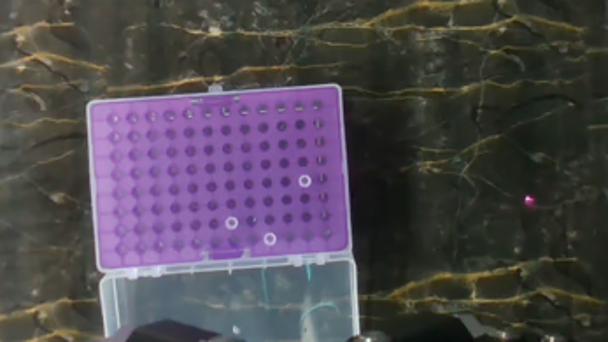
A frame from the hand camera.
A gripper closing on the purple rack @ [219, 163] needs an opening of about 80 millimetres.
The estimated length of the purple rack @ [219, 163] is 121 millimetres.
